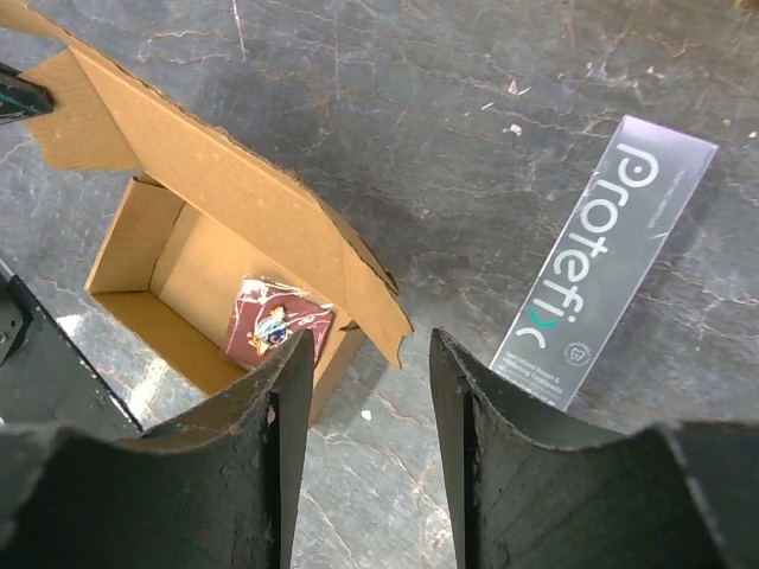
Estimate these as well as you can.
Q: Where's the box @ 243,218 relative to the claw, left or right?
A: left
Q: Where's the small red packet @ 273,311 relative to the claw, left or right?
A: left
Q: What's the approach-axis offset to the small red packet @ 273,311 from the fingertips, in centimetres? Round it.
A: about 11cm
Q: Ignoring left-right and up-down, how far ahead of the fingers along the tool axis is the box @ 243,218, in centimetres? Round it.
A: about 11cm
